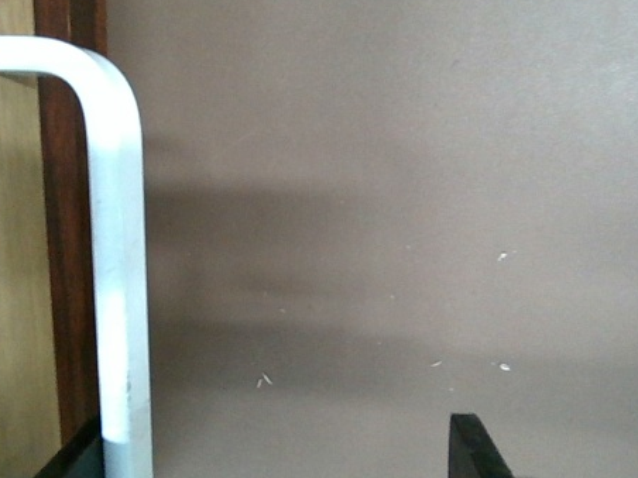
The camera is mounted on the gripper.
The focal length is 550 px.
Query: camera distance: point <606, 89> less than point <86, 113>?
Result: No
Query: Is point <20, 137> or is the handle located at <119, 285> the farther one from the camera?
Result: Point <20, 137>
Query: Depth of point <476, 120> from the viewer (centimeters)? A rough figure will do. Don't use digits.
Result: Twenty-five centimetres
